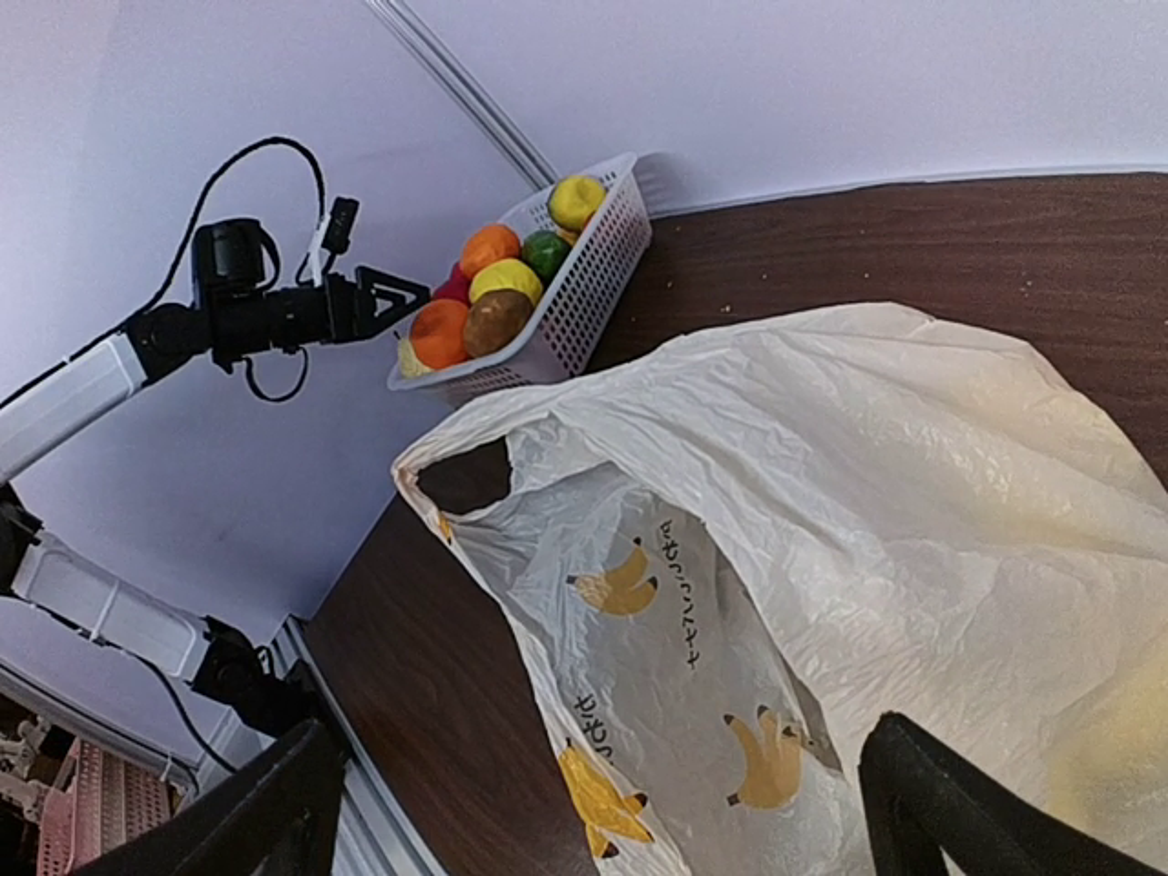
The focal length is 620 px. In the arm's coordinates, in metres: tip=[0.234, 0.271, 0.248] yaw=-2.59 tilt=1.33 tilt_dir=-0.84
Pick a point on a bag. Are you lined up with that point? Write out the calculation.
Bag: at (772, 533)
Going straight down, the gripper lands at: (901, 858)
Error right in the picture ~ 0.023 m (measured parallel to the ground, though from here the point appears left of the landing spot)
Error up in the picture ~ 0.073 m
Picture right, in the arm's axes = (cos(yaw), sin(yaw)) = (cos(-2.59), sin(-2.59)) = (-0.852, -0.524)
Picture up, in the arm's axes = (-sin(yaw), cos(yaw)) = (0.524, -0.852)
Move = error right * picture right + error up * picture up = 0.023 * (-0.852, -0.524) + 0.073 * (0.524, -0.852) = (0.019, -0.074) m
New position = tip + move = (0.234, 0.271) + (0.019, -0.074) = (0.253, 0.197) m
Distance to move = sqrt(0.019**2 + (-0.074)**2) = 0.076 m
Lined up (within 0.02 m)? 0.076 >= 0.02, so no
